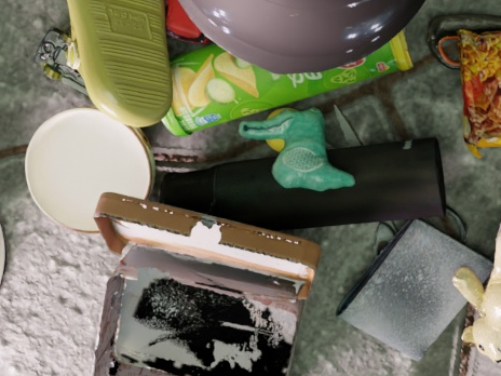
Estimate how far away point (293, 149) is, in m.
0.807
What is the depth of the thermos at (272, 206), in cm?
85.0
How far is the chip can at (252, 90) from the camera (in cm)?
84.3
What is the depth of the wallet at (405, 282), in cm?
88.5
